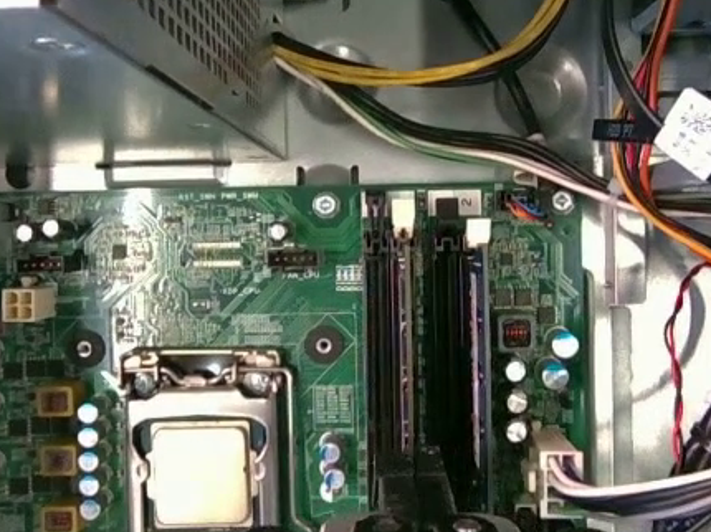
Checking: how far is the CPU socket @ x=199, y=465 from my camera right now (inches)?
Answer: 8.0 in
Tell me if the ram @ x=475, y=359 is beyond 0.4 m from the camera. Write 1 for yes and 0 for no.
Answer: 0
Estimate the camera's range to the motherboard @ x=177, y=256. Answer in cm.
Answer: 20.5 cm
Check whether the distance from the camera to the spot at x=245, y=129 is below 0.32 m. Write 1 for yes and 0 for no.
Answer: 1
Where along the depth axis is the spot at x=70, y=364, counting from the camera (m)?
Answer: 0.208 m
